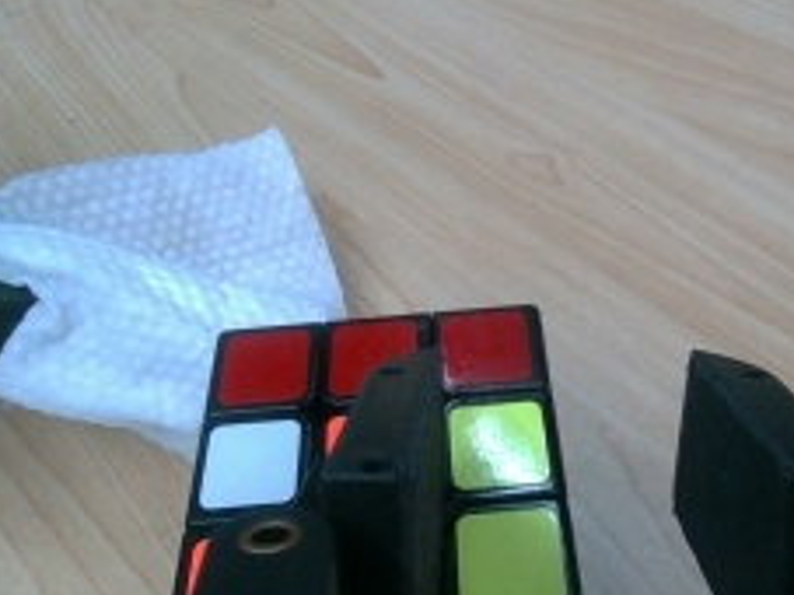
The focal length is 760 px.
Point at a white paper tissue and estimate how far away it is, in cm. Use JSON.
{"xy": [162, 246], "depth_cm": 17.2}
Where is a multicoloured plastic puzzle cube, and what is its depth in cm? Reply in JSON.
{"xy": [292, 372], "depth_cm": 11.3}
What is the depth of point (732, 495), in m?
0.086
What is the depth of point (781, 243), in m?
0.212
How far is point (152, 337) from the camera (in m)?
0.154
